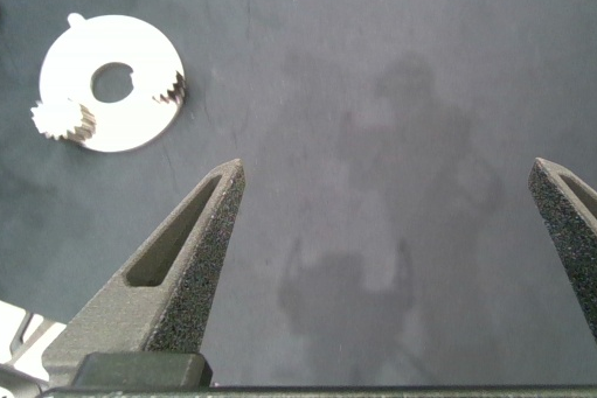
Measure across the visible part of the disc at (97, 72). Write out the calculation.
Physical size ~ 14.3 cm
Endpoints: (53, 45), (172, 119)
Size in the image = sqrt((172 - 53)**2 + (119 - 45)**2) = 140 px
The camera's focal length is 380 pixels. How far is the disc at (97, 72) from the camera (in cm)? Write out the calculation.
Depth = focal length * physical size / size in the image = 380 * 14.3 / 140 = 38.8 cm
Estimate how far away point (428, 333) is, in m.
0.37
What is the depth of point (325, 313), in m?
0.37
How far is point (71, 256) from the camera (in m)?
0.36
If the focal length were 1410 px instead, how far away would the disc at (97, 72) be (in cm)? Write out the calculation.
Depth = focal length * physical size / size in the image = 1410 * 14.3 / 140 = 144.0 cm
